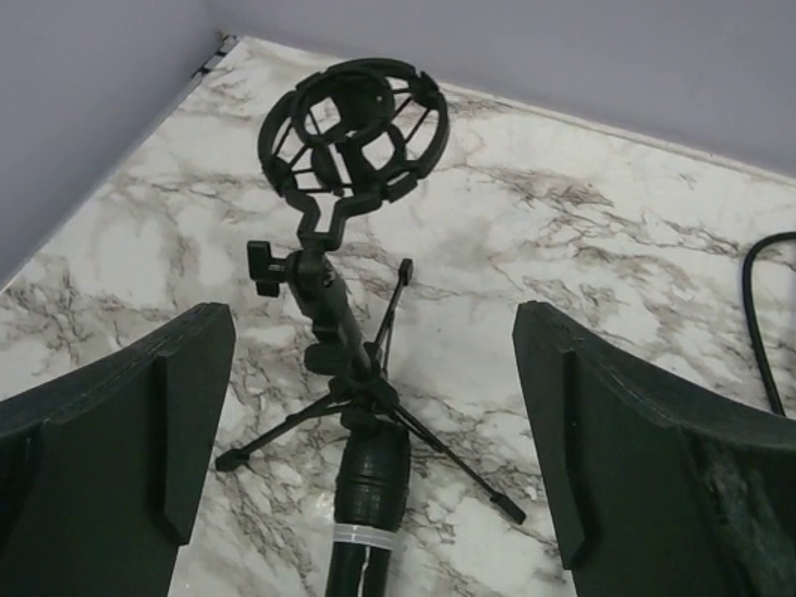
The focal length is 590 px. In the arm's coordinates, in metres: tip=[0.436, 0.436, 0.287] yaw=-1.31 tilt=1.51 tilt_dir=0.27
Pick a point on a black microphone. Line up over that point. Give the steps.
Black microphone: pixel (374, 466)
Where the gripper would land: (444, 527)
Error right in the image ≈ -0.036 m
Error up in the image ≈ 0.027 m
Image right, in the arm's axes = (cos(yaw), sin(yaw)) = (cos(-1.31), sin(-1.31)) = (0.258, -0.966)
Image up, in the arm's axes = (-sin(yaw), cos(yaw)) = (0.966, 0.258)
Move = error right × image right + error up × image up = -0.036 × (0.258, -0.966) + 0.027 × (0.966, 0.258) = (0.017, 0.042) m
Target = tip + move = (0.436, 0.436) + (0.017, 0.042) = (0.453, 0.478) m
Distance to move = √(0.017² + 0.042²) = 0.045 m
Lined up to begin with (within 0.02 m)? 0.045 ≥ 0.02, so no
